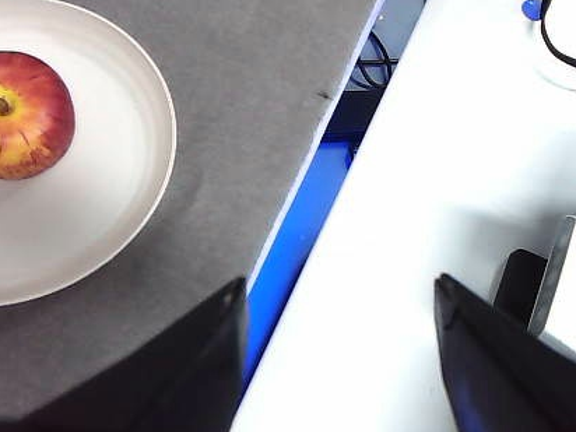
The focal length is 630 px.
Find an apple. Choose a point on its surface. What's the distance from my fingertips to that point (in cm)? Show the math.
Where the fingertips would meet: pixel (341, 297), depth ≈ 13.3 cm
Apple: pixel (3, 111), depth ≈ 35.6 cm
Ahead = object depth − fingertip depth = 35.6 − 13.3 = 22.3 cm
Right of the fingertips ≈ -18.8 cm
Down from the fingertips ≈ -5.9 cm
Distance = √(ahead² + right² + down²) = √(22.3² + (-18.8)² + (-5.9)²) = 29.8 cm
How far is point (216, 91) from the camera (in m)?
0.438
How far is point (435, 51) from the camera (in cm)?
47.9
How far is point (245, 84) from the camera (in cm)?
44.2
